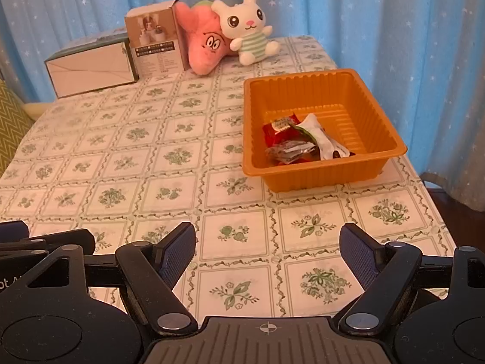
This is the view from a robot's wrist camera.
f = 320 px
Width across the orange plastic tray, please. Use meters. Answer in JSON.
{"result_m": 0.213}
